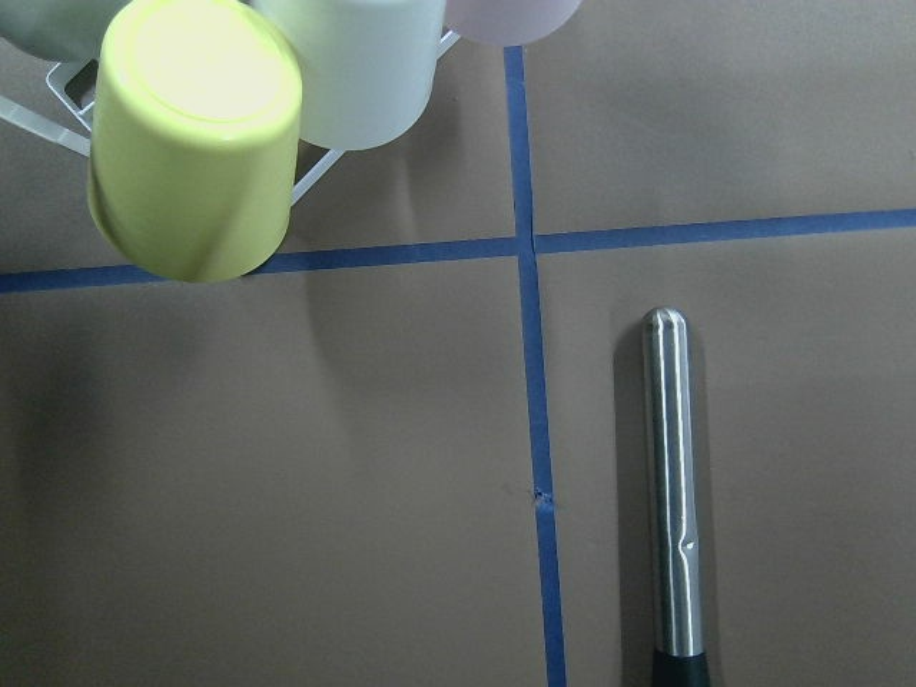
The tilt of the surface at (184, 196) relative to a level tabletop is 63 deg.
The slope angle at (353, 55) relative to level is 68 deg.
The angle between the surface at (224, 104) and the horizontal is 27 deg.
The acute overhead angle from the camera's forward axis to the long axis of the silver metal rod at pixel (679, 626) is 4 deg.
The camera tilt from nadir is 1 deg.
